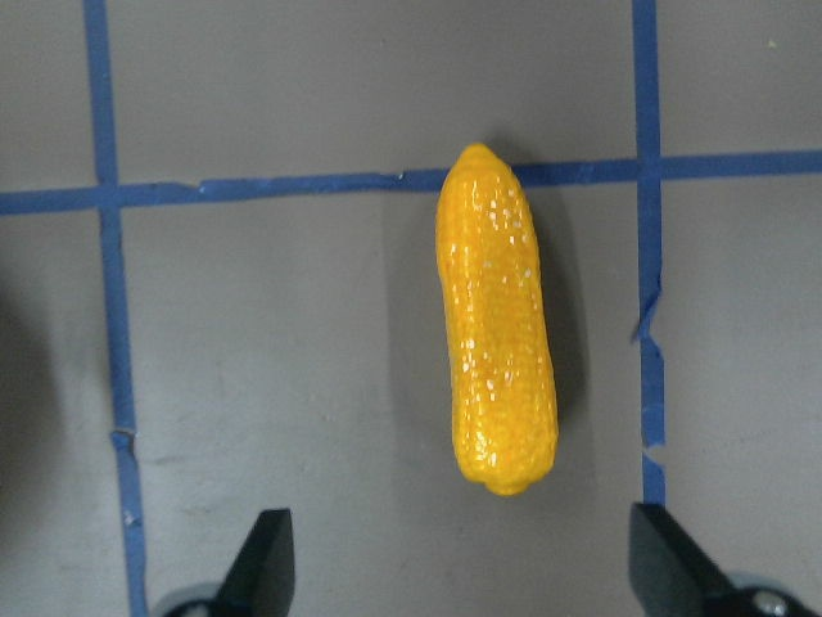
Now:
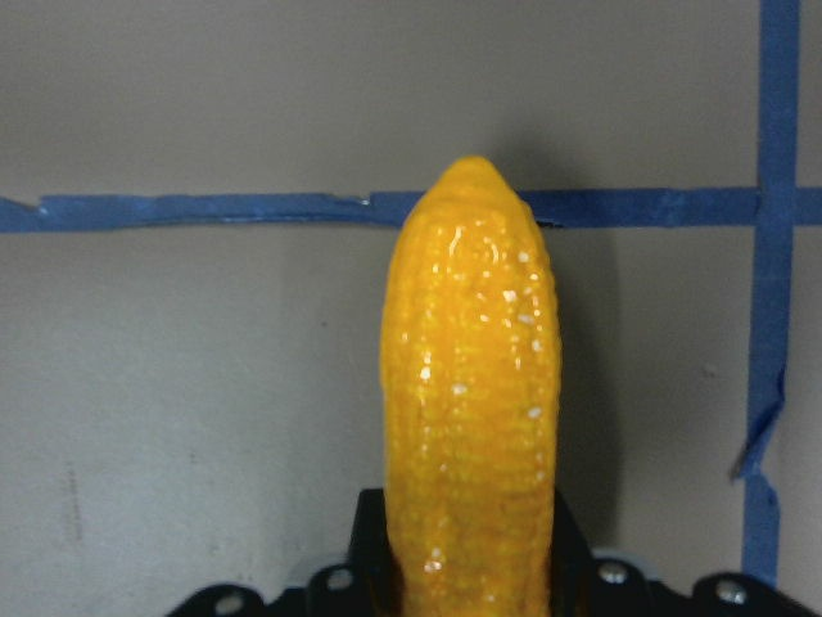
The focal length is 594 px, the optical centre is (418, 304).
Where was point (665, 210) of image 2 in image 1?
[583, 175]
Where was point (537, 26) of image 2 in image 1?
[500, 67]
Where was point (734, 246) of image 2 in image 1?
[625, 195]
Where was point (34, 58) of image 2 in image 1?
[195, 96]
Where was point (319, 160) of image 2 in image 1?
[371, 152]
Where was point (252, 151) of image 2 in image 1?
[330, 148]
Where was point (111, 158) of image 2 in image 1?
[243, 156]
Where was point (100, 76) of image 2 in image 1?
[236, 106]
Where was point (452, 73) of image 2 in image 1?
[450, 97]
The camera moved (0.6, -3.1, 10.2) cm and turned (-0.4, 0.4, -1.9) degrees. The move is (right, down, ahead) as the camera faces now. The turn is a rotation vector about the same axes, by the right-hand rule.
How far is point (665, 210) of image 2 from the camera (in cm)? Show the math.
In image 1: (583, 175)
Lens distortion: small
With the camera's turn undone = (583, 175) rotated by (0.4, -0.4, 1.9) degrees = (583, 176)
Shift in x = 583 − 665 = -82 px
Pixels from centre = 583 − 418 = 165 px
Depth = (focal length × move right − pixels from centre × move ahead) ÷ shift = (594 × 0.6 − 165 × 10.2) ÷ (-82) = (356.4 − 1683) ÷ (-82) = -1326.6 ÷ (-82) = 16.2 cm
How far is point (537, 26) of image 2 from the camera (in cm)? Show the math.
In image 1: (500, 67)
Lens distortion: small
With the camera's turn undone = (500, 67) rotated by (0.4, -0.4, 1.9) degrees = (504, 65)
Shift in y = 65 − 26 = 39 px
Pixels from centre = 65 − 304 = -239 px
Depth = (focal length × move down − pixels from centre × move ahead) ÷ shift = (594 × (-3.1) − (-239) × 10.2) ÷ 39 = (-1841.4 − (-2437.8)) ÷ 39 = 596.4 ÷ 39 = 15.3 cm
